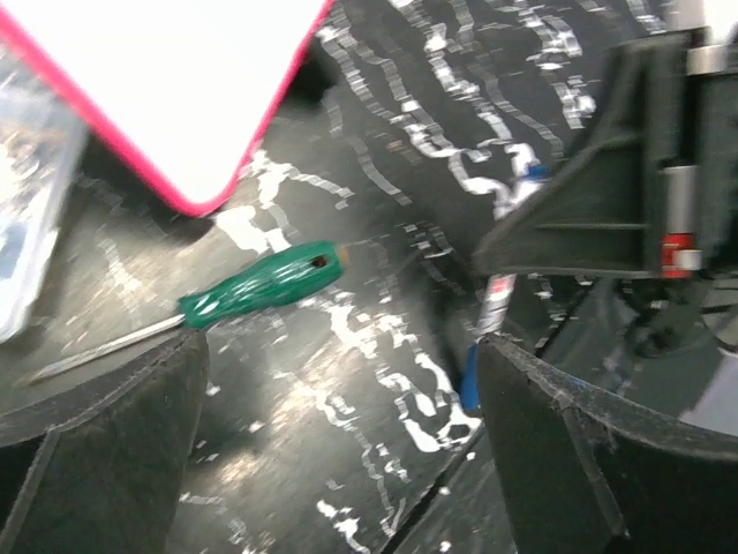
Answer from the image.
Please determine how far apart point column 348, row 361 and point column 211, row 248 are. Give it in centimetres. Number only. 9.7
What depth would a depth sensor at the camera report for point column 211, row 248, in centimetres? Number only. 26.0
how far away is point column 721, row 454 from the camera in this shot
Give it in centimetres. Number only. 5.9
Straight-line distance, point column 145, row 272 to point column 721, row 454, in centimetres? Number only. 24.1
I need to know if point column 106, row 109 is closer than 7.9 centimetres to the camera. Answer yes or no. no
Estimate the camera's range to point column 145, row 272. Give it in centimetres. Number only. 24.4
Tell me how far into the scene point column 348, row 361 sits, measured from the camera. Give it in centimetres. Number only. 27.9
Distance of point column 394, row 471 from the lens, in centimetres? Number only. 27.8
